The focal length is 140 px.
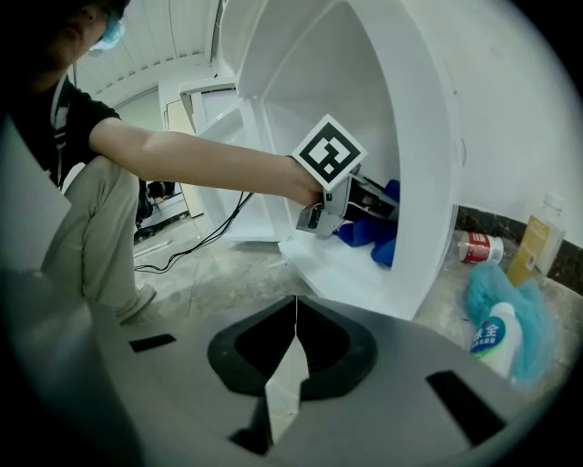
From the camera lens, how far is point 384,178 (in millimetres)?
238

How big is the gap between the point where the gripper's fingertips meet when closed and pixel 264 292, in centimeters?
19.4

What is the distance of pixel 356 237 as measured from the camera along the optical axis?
0.682 ft

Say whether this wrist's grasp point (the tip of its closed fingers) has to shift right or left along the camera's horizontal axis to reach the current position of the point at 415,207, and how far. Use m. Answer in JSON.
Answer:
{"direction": "right", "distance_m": 0.097}

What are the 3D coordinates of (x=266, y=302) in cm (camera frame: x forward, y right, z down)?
(25.1, -5.3, 14.1)

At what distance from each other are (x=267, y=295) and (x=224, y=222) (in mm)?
312

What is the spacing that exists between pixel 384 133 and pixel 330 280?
28.0cm

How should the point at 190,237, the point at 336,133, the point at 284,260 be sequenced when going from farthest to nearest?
the point at 190,237 → the point at 284,260 → the point at 336,133

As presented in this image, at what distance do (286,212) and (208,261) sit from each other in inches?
13.74

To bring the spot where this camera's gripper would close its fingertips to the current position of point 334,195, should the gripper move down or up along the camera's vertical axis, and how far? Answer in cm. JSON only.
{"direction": "up", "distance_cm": 10.1}

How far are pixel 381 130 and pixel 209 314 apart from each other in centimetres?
50.3

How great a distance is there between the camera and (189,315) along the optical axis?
24.1 centimetres

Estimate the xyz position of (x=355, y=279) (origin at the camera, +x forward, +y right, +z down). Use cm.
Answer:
(17.6, 8.7, 6.8)

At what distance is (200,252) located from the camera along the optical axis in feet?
1.72

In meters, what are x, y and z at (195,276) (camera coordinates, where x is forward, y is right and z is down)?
(0.372, -0.311, 0.146)

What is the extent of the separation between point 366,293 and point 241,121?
0.41m

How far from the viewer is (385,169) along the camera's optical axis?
228mm

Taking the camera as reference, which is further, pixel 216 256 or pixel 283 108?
pixel 216 256

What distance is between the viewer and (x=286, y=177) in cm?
18.7

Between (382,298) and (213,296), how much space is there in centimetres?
34.1

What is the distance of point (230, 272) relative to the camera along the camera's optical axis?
1.187 ft

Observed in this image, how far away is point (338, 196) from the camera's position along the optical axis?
0.590ft

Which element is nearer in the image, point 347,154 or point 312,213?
point 347,154

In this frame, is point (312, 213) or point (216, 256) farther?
point (216, 256)

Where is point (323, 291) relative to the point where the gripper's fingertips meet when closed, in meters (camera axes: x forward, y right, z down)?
(0.086, 0.053, 0.037)

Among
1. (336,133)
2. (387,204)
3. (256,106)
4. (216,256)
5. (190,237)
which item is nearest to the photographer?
(336,133)

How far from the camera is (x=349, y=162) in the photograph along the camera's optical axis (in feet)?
0.45
